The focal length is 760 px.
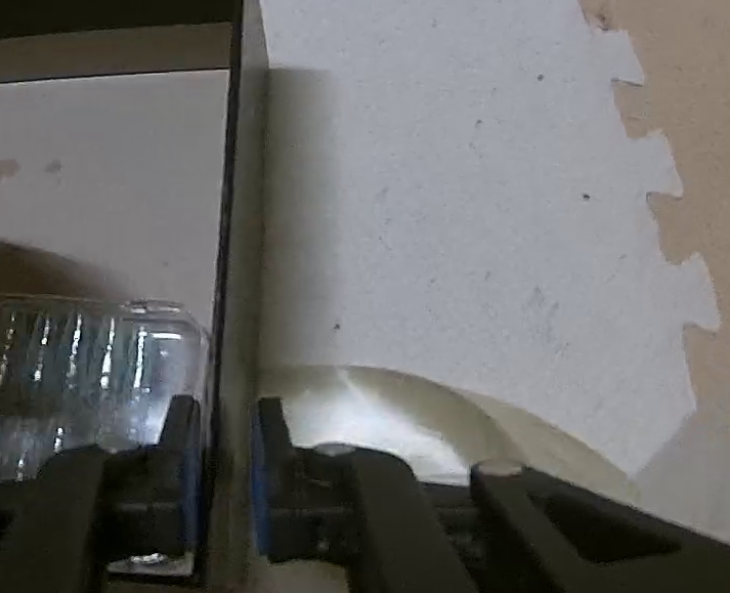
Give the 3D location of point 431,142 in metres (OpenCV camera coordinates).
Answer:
(0.023, -0.051, 0.253)

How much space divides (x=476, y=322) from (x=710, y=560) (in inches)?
6.37

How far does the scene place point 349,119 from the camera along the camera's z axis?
256 mm

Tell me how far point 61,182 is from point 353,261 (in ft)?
0.334

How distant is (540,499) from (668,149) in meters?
0.203

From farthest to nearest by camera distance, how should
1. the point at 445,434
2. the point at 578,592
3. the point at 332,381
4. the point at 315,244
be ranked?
1. the point at 315,244
2. the point at 332,381
3. the point at 445,434
4. the point at 578,592

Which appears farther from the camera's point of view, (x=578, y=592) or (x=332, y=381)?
(x=332, y=381)

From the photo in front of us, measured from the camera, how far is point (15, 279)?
0.743 ft

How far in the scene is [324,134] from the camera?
0.830 ft

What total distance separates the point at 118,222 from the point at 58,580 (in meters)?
0.188

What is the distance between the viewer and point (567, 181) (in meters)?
0.249

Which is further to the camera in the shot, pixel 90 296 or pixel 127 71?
pixel 127 71

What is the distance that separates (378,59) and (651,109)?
10.3cm

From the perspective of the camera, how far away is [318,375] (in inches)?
8.60

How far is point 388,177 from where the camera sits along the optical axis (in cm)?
24.7

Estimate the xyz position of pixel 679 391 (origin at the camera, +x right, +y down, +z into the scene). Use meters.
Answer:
(0.099, 0.031, 0.223)

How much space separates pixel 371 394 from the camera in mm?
209

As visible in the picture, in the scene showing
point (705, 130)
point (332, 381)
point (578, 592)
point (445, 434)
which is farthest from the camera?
point (705, 130)

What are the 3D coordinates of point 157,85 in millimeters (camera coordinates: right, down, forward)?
(-72, -74, 255)

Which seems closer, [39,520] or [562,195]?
[39,520]

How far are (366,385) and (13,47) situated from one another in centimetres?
17.1

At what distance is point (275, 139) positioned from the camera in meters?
0.252

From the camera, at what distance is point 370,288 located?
233mm
